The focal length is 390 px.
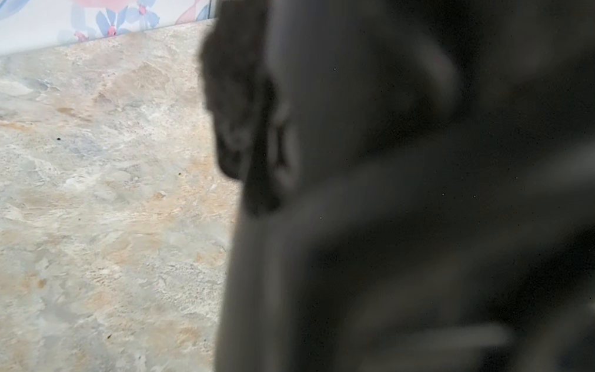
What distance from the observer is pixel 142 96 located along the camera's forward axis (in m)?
0.374

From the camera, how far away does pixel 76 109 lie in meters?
0.326

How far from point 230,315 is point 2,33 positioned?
18.64 inches

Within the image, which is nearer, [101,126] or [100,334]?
[100,334]

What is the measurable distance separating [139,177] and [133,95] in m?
0.126

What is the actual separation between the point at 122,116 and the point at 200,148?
7.6 cm

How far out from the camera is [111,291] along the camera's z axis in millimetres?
201

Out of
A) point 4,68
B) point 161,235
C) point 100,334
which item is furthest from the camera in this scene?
point 4,68

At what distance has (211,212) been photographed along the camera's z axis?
0.274m

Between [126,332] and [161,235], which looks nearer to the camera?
[126,332]

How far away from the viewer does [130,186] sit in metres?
0.271

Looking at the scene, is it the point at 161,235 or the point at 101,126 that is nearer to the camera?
the point at 161,235

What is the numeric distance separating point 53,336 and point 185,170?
0.154 m

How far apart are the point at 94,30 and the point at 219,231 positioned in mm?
368

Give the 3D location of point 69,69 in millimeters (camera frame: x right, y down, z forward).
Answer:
(-224, -106, 374)

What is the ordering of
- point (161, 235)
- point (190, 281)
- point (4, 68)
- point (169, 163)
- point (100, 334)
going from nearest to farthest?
point (100, 334) < point (190, 281) < point (161, 235) < point (169, 163) < point (4, 68)

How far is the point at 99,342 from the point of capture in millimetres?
178

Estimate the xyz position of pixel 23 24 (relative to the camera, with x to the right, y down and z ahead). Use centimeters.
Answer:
(-29.2, -16.0, 40.4)

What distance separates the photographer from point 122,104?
0.351 m

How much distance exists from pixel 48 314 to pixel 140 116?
0.658 feet

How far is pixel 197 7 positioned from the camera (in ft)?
2.107

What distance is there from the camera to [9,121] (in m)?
0.286

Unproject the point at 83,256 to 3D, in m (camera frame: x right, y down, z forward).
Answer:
(-0.122, 0.038, 0.213)
